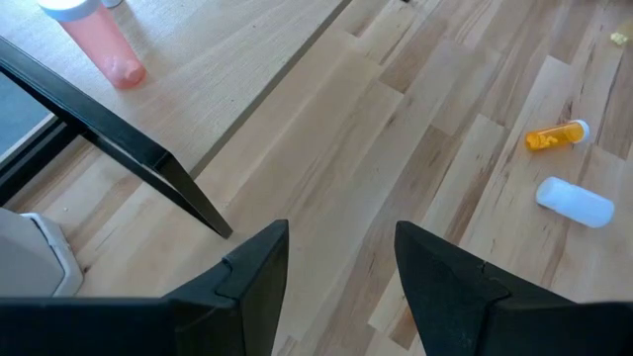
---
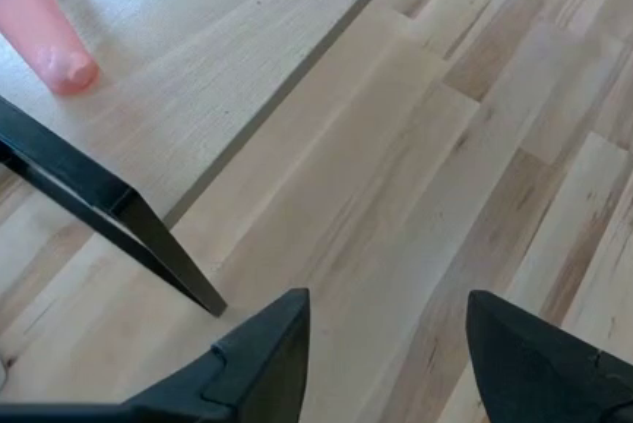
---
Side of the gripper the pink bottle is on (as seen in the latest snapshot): left
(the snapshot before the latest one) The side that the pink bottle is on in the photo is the left.
